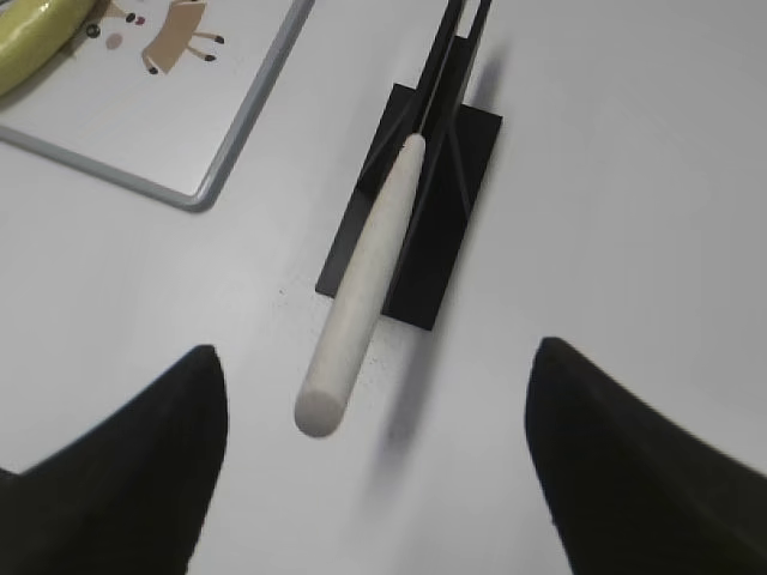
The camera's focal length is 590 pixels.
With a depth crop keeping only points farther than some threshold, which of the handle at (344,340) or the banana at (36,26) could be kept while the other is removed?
The banana.

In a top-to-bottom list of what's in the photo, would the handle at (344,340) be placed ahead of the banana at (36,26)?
No.

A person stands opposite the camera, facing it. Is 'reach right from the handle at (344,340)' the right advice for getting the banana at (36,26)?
Yes.

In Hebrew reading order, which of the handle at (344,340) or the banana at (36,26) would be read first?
The handle.

